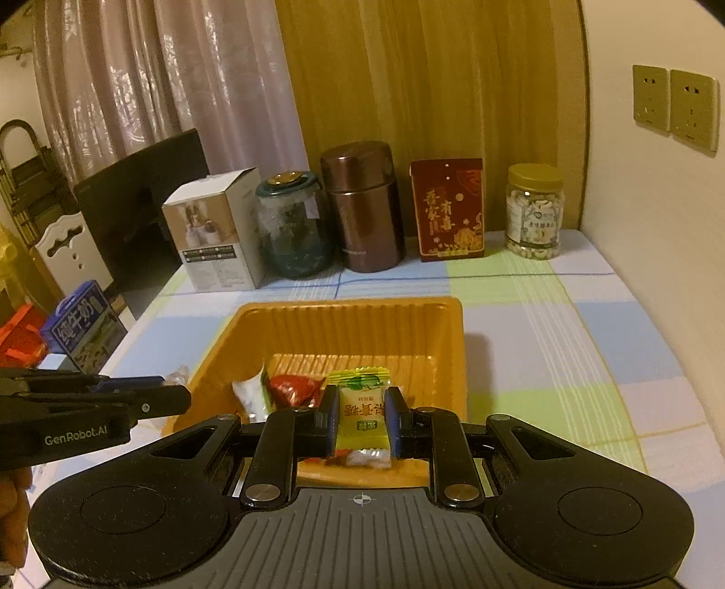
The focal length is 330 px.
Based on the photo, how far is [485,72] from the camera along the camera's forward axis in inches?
16.22

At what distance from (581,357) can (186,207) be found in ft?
1.943

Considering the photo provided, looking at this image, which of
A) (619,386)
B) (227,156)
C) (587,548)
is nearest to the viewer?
(587,548)

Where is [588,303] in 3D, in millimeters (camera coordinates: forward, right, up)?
(400, 316, 14)

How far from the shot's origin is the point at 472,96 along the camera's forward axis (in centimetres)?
44.3

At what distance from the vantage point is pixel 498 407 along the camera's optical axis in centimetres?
31.3

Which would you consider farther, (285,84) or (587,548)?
(285,84)

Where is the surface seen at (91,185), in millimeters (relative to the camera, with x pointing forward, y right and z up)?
(644, -725, 344)

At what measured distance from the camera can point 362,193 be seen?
1.552 feet

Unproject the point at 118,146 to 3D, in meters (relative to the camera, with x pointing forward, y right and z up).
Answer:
(1.261, -1.258, 0.866)

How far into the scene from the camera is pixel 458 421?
87mm

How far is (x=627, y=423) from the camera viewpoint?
25.5 centimetres

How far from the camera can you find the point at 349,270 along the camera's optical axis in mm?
560

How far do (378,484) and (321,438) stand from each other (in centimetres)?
15.0

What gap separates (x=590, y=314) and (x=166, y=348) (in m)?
0.623

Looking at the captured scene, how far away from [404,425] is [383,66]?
53.5cm

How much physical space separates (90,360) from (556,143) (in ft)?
3.925

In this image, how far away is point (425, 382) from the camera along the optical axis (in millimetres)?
355

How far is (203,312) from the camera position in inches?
20.98

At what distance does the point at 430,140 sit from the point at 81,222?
1.450m

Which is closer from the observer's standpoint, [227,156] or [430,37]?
[430,37]

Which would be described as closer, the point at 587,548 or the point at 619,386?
the point at 587,548

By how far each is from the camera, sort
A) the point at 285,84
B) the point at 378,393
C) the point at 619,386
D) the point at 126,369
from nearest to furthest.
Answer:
the point at 378,393 < the point at 619,386 < the point at 126,369 < the point at 285,84
